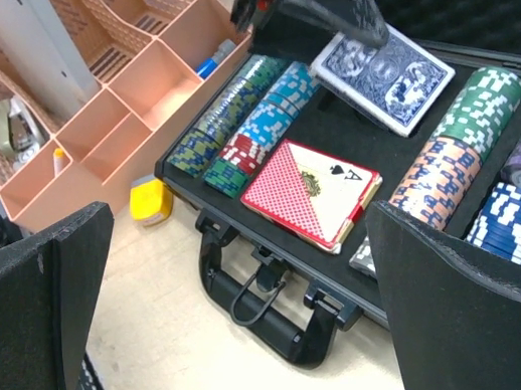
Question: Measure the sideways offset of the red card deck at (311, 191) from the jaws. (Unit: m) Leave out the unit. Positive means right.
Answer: 0.052

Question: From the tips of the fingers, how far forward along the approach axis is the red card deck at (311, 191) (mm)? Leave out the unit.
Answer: 106

